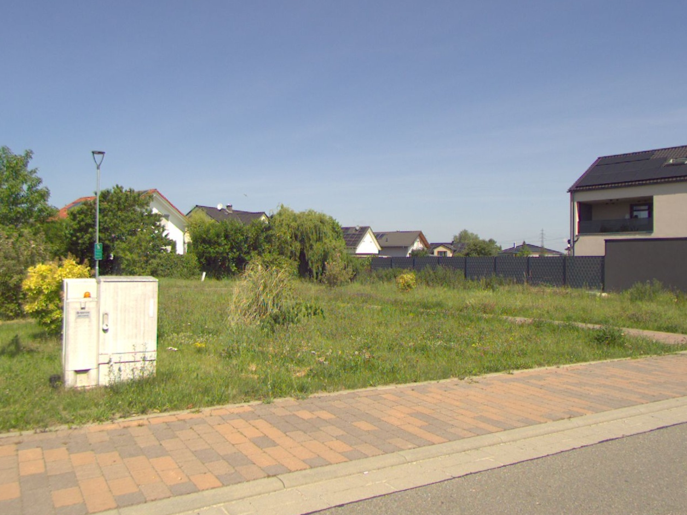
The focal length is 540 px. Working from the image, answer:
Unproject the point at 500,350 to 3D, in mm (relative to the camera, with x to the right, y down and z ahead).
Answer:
(2237, 1292, 8034)

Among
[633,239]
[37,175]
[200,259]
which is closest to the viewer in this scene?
[37,175]

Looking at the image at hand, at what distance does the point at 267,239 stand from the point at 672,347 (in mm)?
38606

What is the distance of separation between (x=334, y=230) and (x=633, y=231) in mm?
23932

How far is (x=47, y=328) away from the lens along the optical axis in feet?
26.2

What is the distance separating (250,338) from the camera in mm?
7431

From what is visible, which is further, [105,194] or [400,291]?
[105,194]

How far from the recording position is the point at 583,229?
38483 mm

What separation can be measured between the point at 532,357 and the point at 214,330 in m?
4.83

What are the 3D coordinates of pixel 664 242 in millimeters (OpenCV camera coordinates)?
(18353, -871, 32768)

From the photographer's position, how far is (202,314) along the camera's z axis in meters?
11.4

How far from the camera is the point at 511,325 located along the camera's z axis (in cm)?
1133

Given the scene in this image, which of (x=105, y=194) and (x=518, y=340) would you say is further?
(x=105, y=194)

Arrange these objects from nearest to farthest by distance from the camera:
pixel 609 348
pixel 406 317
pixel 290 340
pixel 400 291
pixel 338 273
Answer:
pixel 290 340 < pixel 609 348 < pixel 406 317 < pixel 400 291 < pixel 338 273

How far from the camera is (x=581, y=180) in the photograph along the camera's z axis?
3887 cm

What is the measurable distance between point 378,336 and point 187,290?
1179 cm

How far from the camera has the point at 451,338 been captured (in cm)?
850

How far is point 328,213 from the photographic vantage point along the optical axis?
50822mm

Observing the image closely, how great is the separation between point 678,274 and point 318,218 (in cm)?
2629

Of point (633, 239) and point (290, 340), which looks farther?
point (633, 239)

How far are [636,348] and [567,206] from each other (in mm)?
32553

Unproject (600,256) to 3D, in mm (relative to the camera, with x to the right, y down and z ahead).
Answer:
(15931, -81, 35337)

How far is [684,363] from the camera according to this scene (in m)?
8.03
